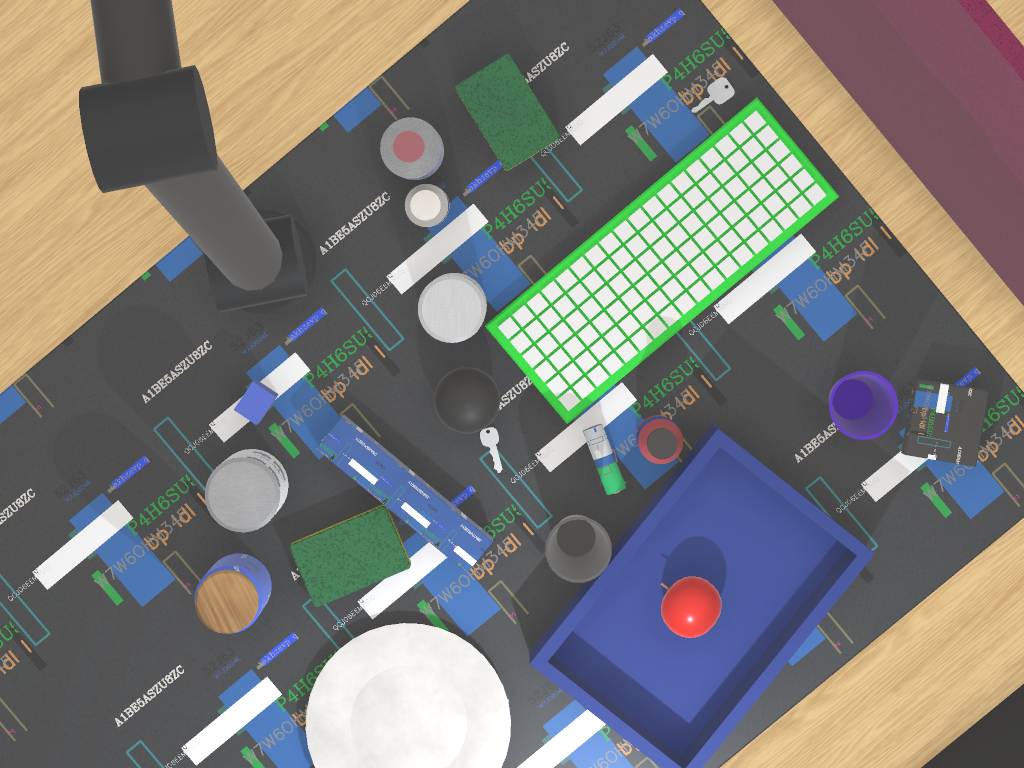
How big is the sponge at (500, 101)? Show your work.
Real size ≈ 9.9 cm
Endpoints: (481, 70), (533, 154)
Size in the image = sqrt((533 - 481)^2 + (154 - 70)^2) = 99 px
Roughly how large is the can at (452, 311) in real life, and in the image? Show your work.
Real size ≈ 6.7 cm
Endpoints: (452, 273), (452, 342)
Size in the image = 342 - 273 = 69 px
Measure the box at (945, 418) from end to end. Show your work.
Real size ≈ 7.8 cm
Endpoints: (938, 460), (951, 384)
Size in the image = sqrt((951 - 938)^2 + (460 - 384)^2) = 77 px
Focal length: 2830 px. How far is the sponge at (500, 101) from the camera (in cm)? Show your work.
Depth = focal length * real size / size in the image = 2830 * 9.9 / 99 = 283.0 cm
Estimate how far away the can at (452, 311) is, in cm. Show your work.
Depth = focal length * real size / size in the image = 2830 * 6.7 / 69 = 274.8 cm
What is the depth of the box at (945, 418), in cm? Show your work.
Depth = focal length * real size / size in the image = 2830 * 7.8 / 77 = 286.7 cm
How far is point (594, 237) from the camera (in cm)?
285.6
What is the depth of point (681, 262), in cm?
285.4
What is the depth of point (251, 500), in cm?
277.5
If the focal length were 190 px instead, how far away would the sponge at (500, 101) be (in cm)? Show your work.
Depth = focal length * real size / size in the image = 190 * 9.9 / 99 = 19.0 cm
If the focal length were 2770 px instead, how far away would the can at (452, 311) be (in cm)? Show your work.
Depth = focal length * real size / size in the image = 2770 * 6.7 / 69 = 269.0 cm
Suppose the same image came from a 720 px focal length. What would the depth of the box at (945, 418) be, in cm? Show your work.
Depth = focal length * real size / size in the image = 720 * 7.8 / 77 = 72.9 cm
